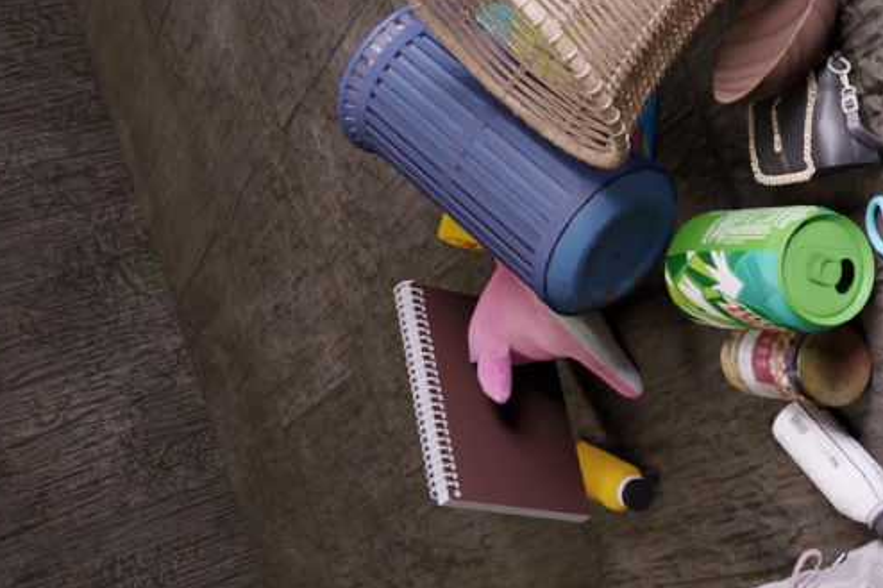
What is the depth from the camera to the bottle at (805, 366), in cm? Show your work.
Edge pixels: (721, 370), (872, 364)
Actual span across the view ~ 10.5 cm
Apparent span = sqrt((872 - 721)**2 + (370 - 364)**2) = 151 px
Focal length ~ 1640 px
Depth = focal length * actual span / apparent span = 1640 * 10.5 / 151 = 114.0 cm
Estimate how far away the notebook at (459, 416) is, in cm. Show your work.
Edge pixels: (399, 283), (589, 517)
Actual span across the view ~ 26.8 cm
Apparent span = sqrt((589 - 399)**2 + (517 - 283)**2) = 301 px
Depth = focal length * actual span / apparent span = 1640 * 26.8 / 301 = 146.0 cm
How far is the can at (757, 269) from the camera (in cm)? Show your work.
Edge pixels: (663, 268), (875, 268)
Actual span across the view ~ 14.5 cm
Apparent span = 875 - 663 = 212 px
Depth = focal length * actual span / apparent span = 1640 * 14.5 / 212 = 112.2 cm
